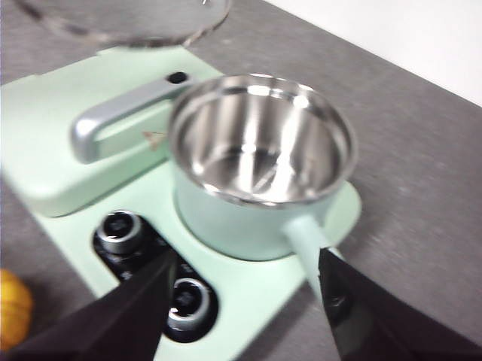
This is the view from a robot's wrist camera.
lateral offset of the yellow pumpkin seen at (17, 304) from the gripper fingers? Left: 0.185m
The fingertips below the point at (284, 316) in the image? No
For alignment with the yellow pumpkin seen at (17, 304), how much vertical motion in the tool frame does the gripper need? Down: 0.120m
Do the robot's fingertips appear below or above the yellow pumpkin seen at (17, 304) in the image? Above
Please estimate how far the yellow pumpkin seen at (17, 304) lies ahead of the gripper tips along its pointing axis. 0.114m
